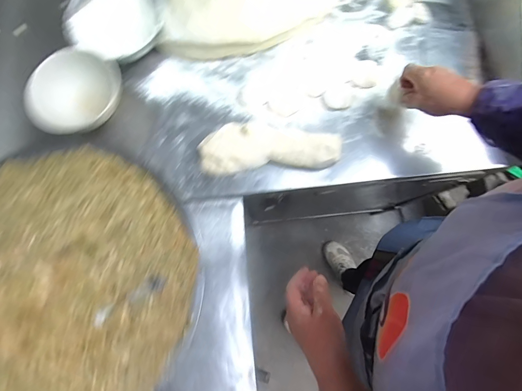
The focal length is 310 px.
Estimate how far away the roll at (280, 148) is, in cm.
58.2
